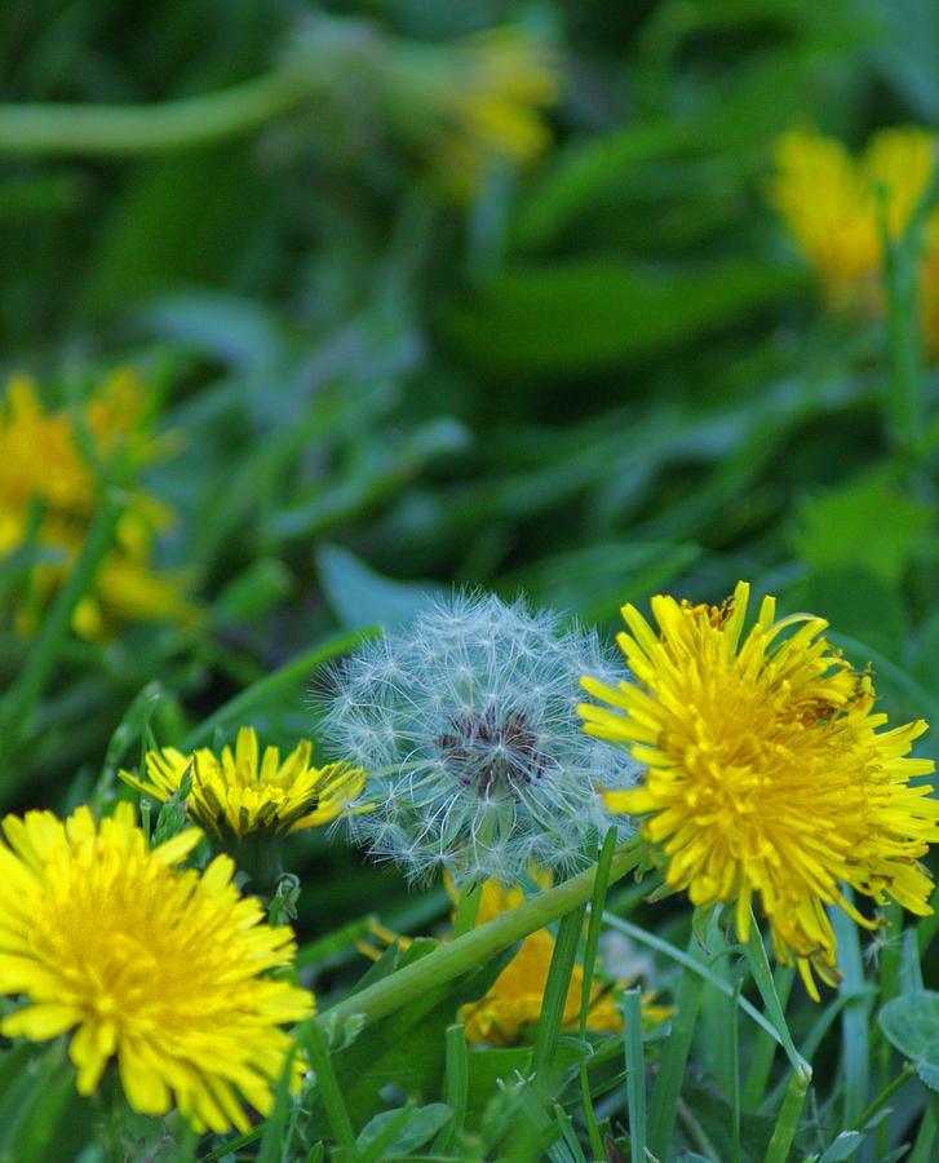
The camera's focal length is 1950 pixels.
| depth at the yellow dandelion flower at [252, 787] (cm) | 25.6 |
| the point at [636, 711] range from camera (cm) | 23.9 |
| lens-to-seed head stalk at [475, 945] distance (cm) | 24.6 |
